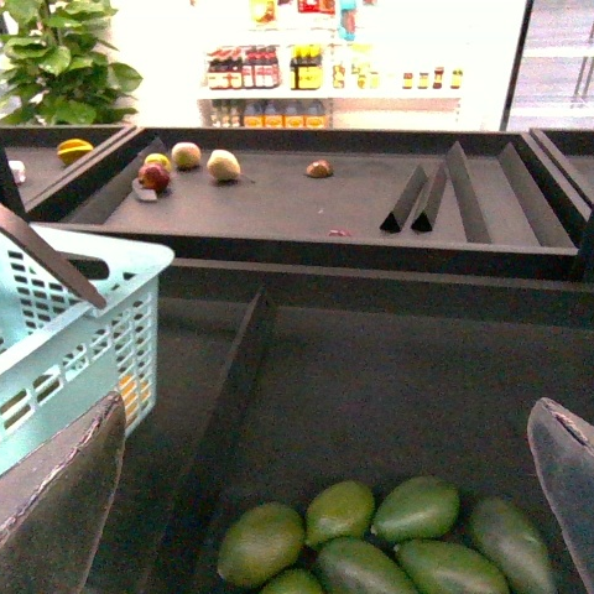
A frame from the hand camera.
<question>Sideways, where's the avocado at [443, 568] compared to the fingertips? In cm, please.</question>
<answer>right: 12.8 centimetres</answer>
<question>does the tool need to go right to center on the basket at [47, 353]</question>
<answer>no</answer>
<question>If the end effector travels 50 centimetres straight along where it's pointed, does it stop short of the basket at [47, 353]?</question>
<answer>no</answer>
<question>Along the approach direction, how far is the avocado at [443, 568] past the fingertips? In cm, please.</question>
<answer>17.7 centimetres</answer>
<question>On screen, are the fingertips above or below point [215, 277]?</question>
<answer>below</answer>
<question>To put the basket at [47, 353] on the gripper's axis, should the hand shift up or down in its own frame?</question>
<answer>down</answer>
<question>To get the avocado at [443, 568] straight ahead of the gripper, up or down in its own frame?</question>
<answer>down</answer>
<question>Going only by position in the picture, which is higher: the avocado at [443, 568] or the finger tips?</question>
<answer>the finger tips</answer>
